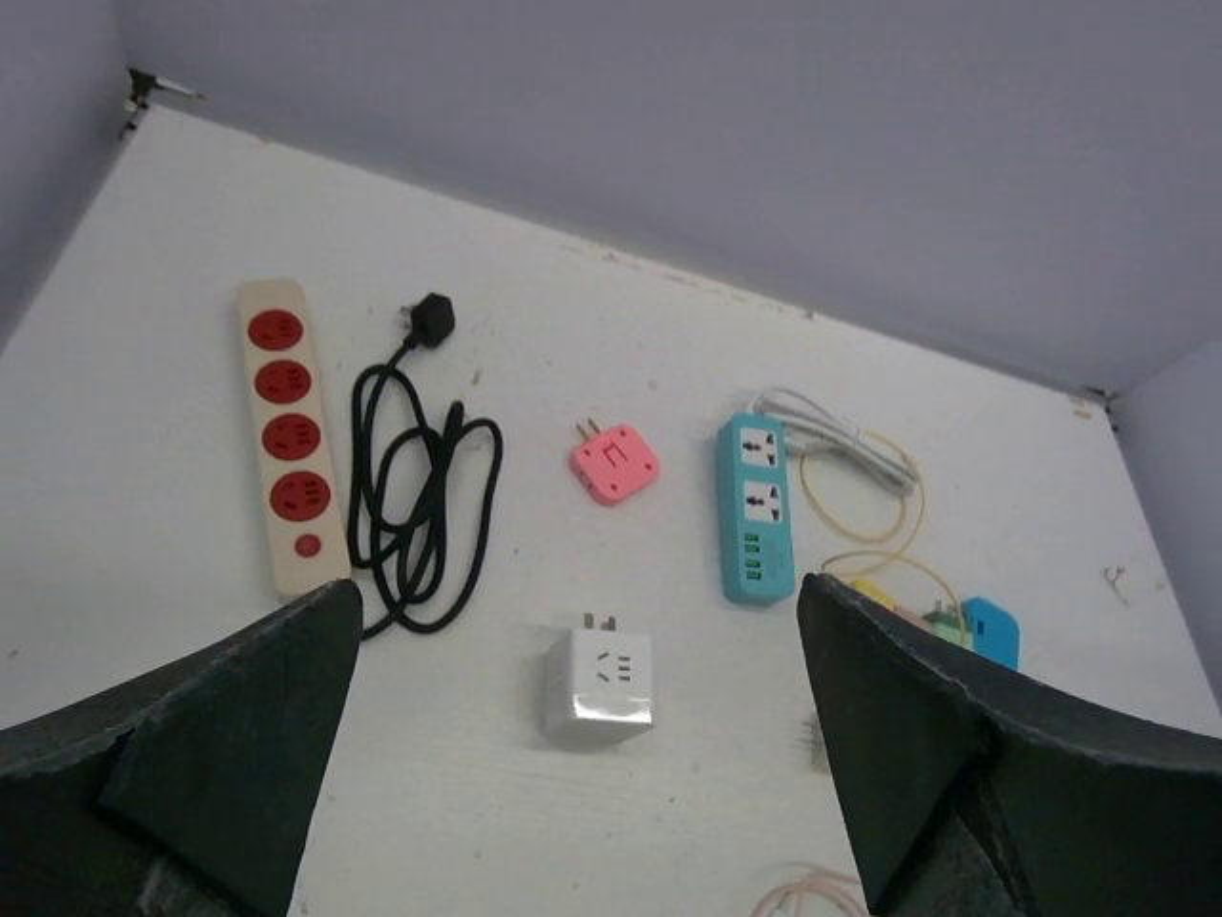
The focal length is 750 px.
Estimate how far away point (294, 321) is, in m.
0.539
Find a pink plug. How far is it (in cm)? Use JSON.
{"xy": [613, 463], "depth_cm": 60.4}
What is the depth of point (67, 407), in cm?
48.4
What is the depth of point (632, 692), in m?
0.470
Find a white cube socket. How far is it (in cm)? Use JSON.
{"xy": [600, 667], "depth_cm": 47.0}
